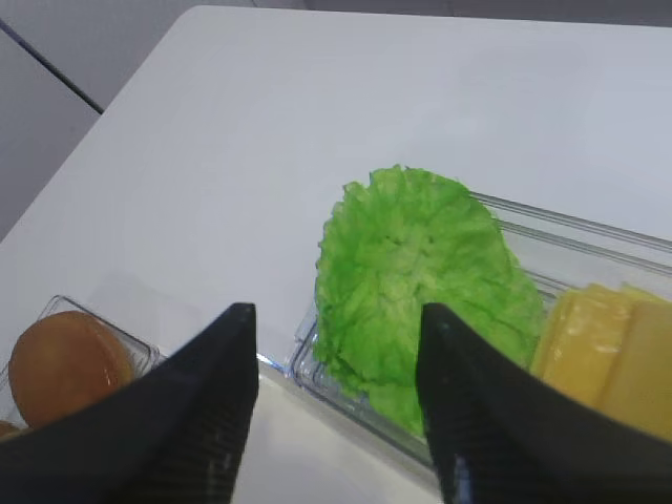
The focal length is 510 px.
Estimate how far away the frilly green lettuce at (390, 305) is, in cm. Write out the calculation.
Real span ≈ 12.0 cm
Endpoints: (314, 357), (501, 232)
Apparent span = √((501 - 314)² + (357 - 232)²) = 225 px
Depth = focal length · real span / apparent span = 510 · 12.0 / 225 = 27.2 cm
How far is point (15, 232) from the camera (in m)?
0.585
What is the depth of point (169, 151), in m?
0.542
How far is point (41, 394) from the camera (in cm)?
38.0
